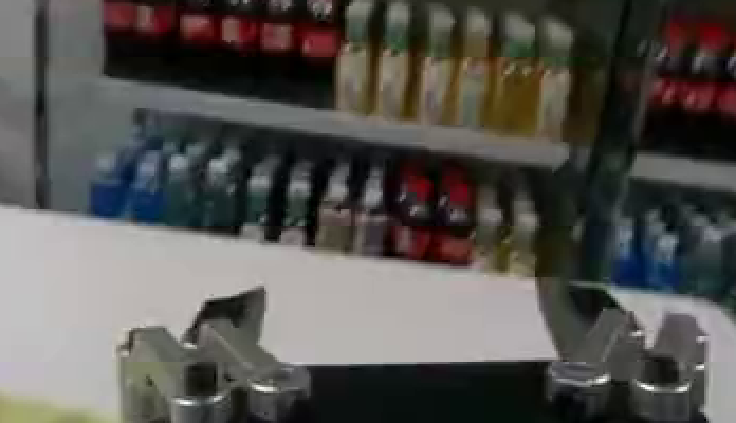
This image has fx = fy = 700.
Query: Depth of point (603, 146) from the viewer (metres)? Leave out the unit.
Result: 1.17
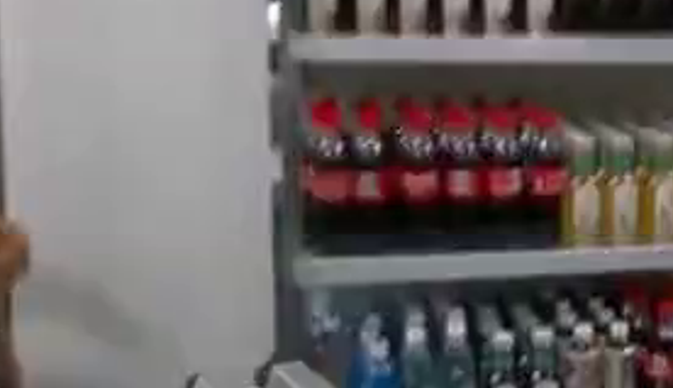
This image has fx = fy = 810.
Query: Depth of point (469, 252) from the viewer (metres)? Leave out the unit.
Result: 1.32
